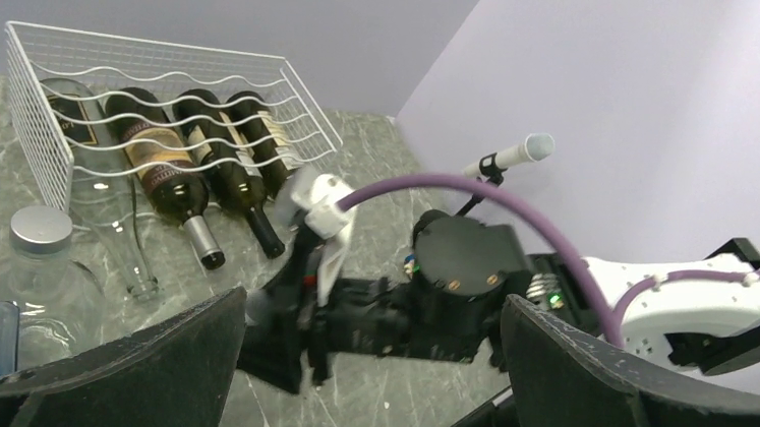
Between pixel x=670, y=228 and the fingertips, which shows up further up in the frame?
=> Pixel x=670, y=228
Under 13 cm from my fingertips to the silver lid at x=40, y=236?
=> No
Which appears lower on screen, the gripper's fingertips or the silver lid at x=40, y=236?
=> The gripper's fingertips
